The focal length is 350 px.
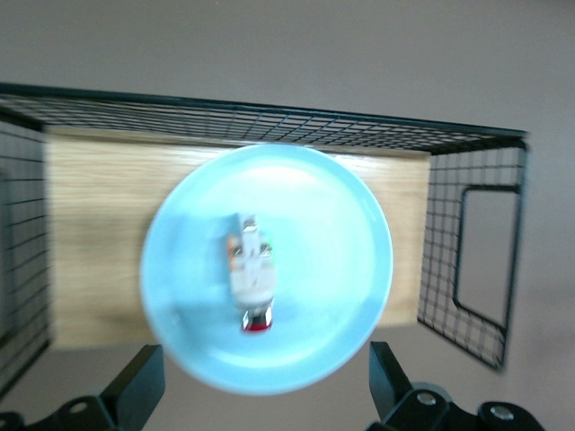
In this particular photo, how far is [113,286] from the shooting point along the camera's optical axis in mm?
248

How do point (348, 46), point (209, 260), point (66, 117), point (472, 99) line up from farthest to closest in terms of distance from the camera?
point (472, 99) → point (348, 46) → point (209, 260) → point (66, 117)

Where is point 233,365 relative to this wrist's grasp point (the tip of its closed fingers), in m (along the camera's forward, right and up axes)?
(0.098, -0.033, -0.048)

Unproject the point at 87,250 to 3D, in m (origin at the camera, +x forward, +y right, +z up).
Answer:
(0.241, -0.141, -0.021)

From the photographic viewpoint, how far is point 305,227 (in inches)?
10.72

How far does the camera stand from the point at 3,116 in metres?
0.203

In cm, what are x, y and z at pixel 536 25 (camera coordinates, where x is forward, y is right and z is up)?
(49.2, 35.0, 27.6)

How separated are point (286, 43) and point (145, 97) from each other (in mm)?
302

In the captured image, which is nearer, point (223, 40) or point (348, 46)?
point (223, 40)

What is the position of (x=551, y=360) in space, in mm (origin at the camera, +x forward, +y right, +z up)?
(597, 451, -244)

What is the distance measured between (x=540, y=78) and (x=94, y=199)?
60.0 centimetres

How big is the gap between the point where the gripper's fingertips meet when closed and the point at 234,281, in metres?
0.074

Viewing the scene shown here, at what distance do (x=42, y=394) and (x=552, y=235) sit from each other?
745mm

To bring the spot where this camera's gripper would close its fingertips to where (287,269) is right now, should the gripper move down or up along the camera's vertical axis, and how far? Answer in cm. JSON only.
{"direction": "up", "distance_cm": 2.3}

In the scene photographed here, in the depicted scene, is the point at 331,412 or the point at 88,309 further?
the point at 331,412

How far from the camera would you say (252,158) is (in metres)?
0.250

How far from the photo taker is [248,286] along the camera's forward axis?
229 millimetres

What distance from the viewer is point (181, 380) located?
1.481ft

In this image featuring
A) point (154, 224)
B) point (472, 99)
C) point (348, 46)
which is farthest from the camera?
point (472, 99)

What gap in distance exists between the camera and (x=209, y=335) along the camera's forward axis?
0.848 feet

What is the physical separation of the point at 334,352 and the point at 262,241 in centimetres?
11.3

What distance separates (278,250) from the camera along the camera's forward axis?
0.270 meters

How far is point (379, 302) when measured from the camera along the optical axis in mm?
285

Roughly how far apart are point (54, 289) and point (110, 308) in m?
0.039

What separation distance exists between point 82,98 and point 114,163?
9.3cm

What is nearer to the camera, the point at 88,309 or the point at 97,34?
the point at 88,309

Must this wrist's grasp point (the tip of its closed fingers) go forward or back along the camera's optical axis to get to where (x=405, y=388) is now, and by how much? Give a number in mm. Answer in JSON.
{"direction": "back", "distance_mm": 51}
